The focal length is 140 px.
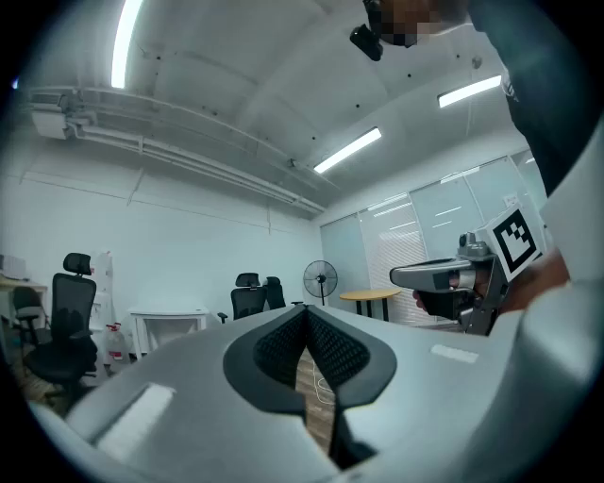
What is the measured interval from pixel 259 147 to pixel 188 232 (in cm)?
188.3

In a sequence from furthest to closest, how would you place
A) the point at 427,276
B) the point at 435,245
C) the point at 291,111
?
1. the point at 291,111
2. the point at 435,245
3. the point at 427,276

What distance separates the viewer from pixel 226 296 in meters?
1.858

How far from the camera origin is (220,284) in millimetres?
1848

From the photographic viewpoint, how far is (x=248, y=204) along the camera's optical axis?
2.520m

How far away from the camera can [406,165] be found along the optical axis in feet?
6.961

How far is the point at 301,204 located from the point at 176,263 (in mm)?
2428

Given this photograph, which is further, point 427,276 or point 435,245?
point 435,245

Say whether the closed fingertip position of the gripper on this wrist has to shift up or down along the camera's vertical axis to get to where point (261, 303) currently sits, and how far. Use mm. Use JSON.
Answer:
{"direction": "down", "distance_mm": 751}

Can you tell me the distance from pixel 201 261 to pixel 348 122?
324.8 centimetres

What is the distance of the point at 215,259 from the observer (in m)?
1.886

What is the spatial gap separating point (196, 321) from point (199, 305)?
22.1cm

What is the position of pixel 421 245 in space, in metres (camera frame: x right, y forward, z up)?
(1.838, 1.851, -0.084)

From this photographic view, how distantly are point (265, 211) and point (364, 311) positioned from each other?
8.716 ft

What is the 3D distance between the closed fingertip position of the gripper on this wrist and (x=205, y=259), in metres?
2.183

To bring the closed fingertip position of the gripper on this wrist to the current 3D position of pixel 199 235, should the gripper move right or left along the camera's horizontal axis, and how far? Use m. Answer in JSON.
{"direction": "left", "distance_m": 1.491}

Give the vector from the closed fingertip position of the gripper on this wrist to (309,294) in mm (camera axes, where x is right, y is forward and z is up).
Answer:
(125, 2900, -1140)

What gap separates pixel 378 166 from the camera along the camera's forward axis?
250.2cm

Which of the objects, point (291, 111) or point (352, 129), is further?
point (352, 129)

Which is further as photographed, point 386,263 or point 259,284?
point 386,263

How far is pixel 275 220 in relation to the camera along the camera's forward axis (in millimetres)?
2870

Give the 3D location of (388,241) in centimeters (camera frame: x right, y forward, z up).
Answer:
(147.4, 226.0, -1.2)

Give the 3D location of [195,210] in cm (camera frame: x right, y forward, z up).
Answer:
(-159.0, 181.3, 43.9)

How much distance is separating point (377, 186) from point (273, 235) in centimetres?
225.3

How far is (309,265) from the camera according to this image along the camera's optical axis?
2.934 metres

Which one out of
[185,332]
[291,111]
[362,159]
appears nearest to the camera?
[185,332]

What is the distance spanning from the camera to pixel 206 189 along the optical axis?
198.8cm
